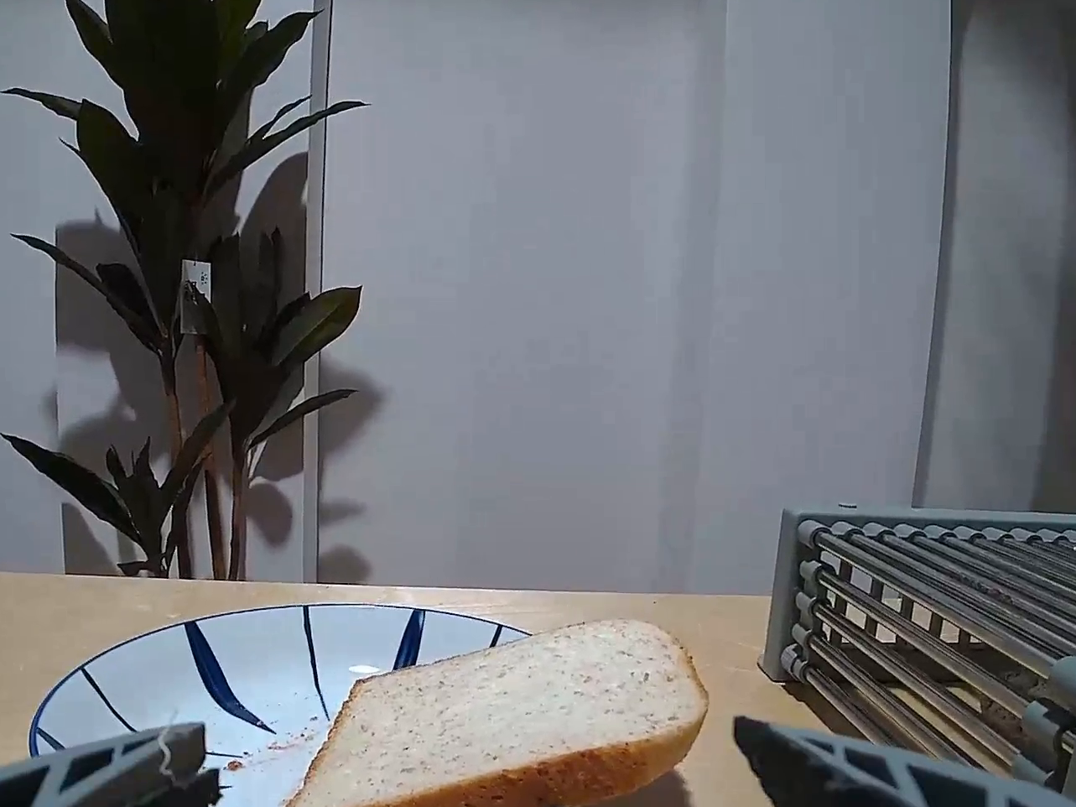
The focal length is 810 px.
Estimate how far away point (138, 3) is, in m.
1.126
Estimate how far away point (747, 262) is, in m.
1.589
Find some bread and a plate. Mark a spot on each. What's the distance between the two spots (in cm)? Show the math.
Bread: pixel (565, 716), depth ≈ 25.2 cm
Plate: pixel (267, 676), depth ≈ 35.4 cm
Offset in the image plane ≈ 12.2 cm
Depth offset = 35.4 - 25.2 = 10.2 cm
Straight-line distance = √(offset in the image plane² + depth offset²) = √(12.2² + 10.2²) = 15.9 cm
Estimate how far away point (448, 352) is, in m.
1.775
